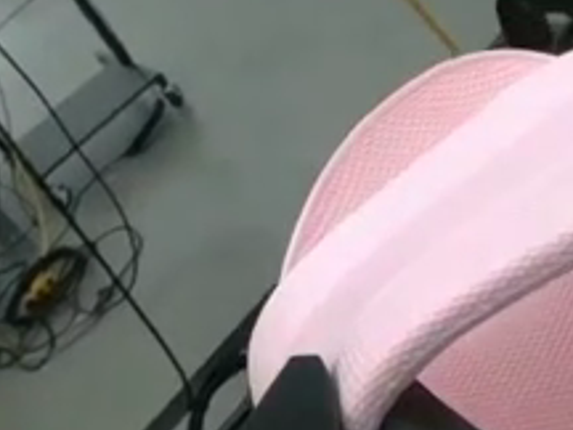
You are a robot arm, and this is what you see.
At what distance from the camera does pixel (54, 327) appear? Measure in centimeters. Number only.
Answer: 225.4
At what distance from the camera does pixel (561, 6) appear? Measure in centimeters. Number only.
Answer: 50.4
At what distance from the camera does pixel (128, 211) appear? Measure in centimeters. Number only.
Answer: 250.5
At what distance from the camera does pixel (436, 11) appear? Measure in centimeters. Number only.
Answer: 243.0
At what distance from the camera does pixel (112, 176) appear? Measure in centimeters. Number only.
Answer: 271.3
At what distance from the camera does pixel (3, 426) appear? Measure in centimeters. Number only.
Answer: 204.9
